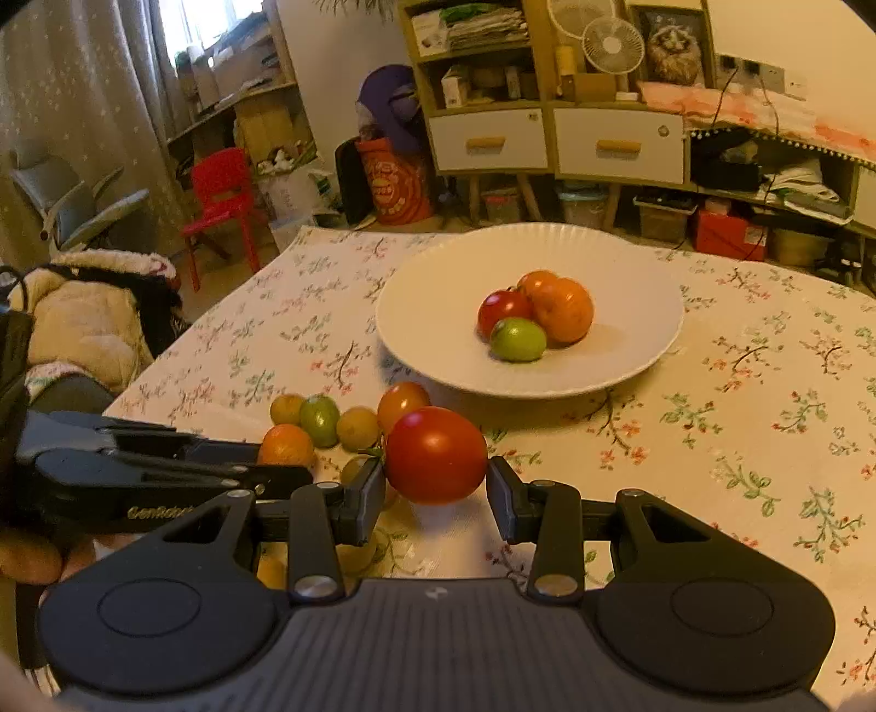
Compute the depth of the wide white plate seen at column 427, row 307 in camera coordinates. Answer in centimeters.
29.7 cm
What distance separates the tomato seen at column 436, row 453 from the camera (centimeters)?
13.1 cm
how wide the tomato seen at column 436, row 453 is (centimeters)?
3.5 cm
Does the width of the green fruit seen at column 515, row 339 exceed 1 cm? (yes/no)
Yes
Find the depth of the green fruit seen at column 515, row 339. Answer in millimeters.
241 mm
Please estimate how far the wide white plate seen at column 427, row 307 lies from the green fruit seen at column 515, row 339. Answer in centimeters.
8.3 cm
